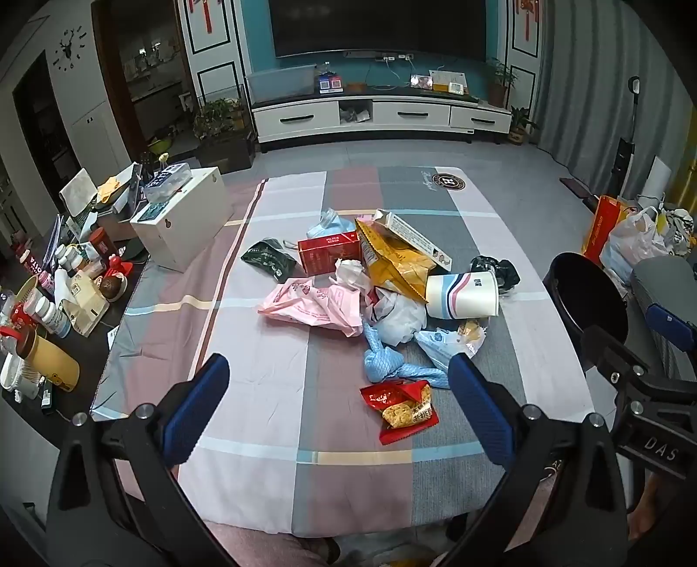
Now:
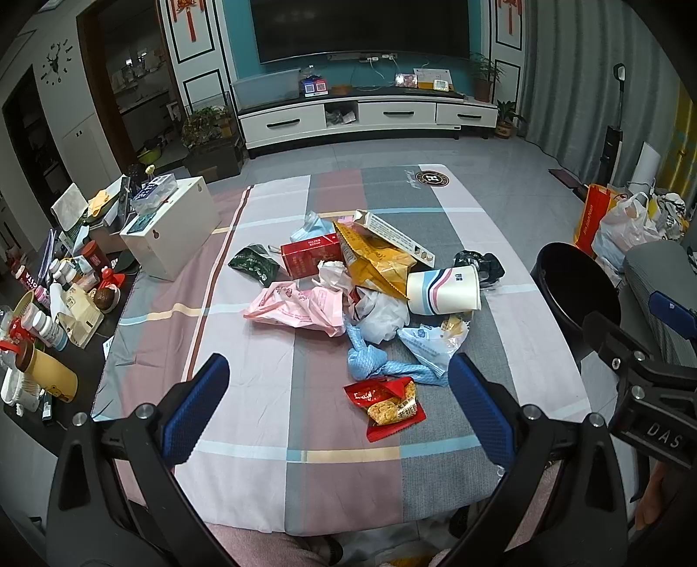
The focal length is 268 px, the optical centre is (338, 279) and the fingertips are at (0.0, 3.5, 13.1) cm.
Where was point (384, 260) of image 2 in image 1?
[404, 261]
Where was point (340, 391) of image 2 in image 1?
[354, 392]
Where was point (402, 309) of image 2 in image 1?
[421, 311]
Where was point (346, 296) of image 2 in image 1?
[363, 296]
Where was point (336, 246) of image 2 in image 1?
[354, 245]
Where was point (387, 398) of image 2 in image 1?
[402, 401]
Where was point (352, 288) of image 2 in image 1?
[370, 288]
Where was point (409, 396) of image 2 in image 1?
[424, 399]
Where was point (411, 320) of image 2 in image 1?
[428, 323]
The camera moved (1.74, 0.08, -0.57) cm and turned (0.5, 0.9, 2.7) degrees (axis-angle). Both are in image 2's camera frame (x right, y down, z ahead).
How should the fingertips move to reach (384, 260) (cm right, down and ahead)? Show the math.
Same point in image 1: (404, 261)
Lens distortion: small
Corrected for the turn = (404, 261) rotated by (-0.5, -0.9, -2.7) degrees = (399, 260)
Disparity in x = 399 - 384 = 15 px
Pixels from centre = 399 - 338 = 61 px
Depth = (focal length * move right - pixels from centre * move ahead) / disparity = (268 * 1.74 - 61 * (-0.57)) / 15 = (466.32 - (-34.77)) / 15 = 501.09 / 15 = 33.4 cm
Right of the camera = (x - centre x) * depth / focal length = (384 - 338) * 33.4 / 268 = 5.7 cm
Down from the camera = (y - centre y) * depth / focal length = (260 - 279) * 33.4 / 268 = -2.4 cm
From the fingertips = (right, down, depth) - fingertips = (5.7, -2.4, 33.4) - (0.0, 3.5, 13.1) = (5.7, -5.9, 20.3) cm
Between the fingers? no
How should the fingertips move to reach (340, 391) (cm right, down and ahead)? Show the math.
Same point in image 1: (354, 392)
Lens distortion: too large to triangulate
Depth by eye ~ 29.4 cm
Right of the camera ~ 0.2 cm
Down from the camera ~ 13.1 cm
From the fingertips = (right, down, depth) - fingertips = (0.2, 13.1, 29.4) - (0.0, 3.5, 13.1) = (0.2, 9.6, 16.3) cm
Between the fingers? no
